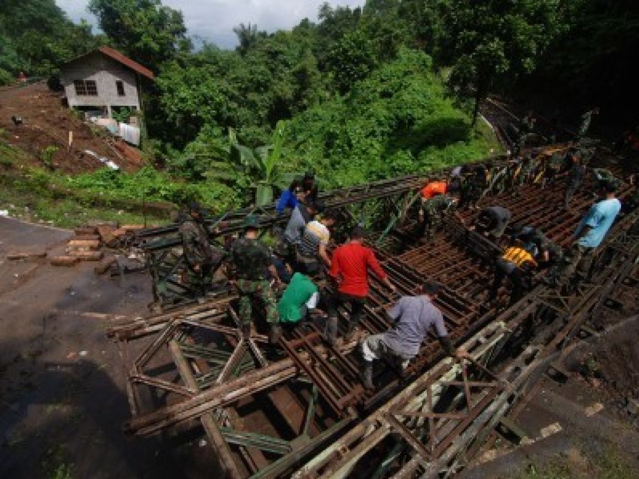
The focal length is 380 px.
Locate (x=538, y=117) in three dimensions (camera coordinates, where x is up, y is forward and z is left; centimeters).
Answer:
(818, 2565, -1463)

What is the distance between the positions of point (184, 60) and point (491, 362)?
35069mm

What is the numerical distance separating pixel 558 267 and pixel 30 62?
47.6 metres

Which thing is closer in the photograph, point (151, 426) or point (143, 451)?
point (151, 426)

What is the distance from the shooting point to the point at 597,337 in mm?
9319

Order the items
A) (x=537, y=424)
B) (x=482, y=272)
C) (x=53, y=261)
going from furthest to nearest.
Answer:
(x=53, y=261), (x=482, y=272), (x=537, y=424)

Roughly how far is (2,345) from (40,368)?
4.26ft

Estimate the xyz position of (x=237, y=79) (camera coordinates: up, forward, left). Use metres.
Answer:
(12.74, 30.76, 6.56)

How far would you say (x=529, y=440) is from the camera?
22.4 feet

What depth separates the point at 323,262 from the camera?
695 centimetres

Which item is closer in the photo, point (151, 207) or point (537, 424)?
point (537, 424)

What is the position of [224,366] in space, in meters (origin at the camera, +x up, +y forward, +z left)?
(-1.90, 5.74, 1.42)

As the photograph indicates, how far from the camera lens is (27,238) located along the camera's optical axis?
40.5ft

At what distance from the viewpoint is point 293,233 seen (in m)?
7.10

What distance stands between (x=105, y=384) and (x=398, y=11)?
58.6 meters

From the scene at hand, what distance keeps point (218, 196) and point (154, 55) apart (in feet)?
79.0

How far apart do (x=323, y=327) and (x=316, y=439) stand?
2.14m

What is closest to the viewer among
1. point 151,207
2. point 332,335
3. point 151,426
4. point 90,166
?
point 151,426

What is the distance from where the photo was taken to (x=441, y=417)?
4.66 meters

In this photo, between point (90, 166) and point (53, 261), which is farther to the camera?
point (90, 166)

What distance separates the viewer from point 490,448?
22.0 ft

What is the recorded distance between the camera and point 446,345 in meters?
5.22

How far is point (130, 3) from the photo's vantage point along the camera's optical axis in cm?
3129
